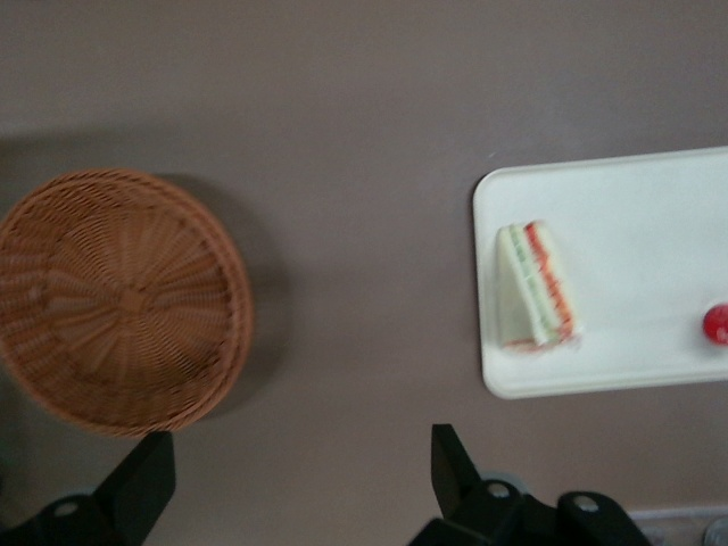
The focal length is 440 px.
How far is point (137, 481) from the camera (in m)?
0.12
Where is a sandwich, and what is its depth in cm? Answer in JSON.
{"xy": [536, 287], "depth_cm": 47.5}
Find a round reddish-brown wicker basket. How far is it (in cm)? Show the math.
Pixel: (120, 302)
Edges: (127, 170), (127, 435)
Size in pixels = 435 - 170 = 265 px
True size ≈ 28.9 cm
Distance = focal length * true size / size in pixels = 440 * 28.9 / 265 = 48.0 cm
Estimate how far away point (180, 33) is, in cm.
48.4
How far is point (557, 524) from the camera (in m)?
0.10
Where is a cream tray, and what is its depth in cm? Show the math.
Pixel: (637, 199)
Edges: (595, 160), (616, 389)
Size in pixels = sqrt((616 - 595)^2 + (389 - 160)^2) = 230 px
True size ≈ 27.1 cm
Distance = focal length * true size / size in pixels = 440 * 27.1 / 230 = 51.8 cm
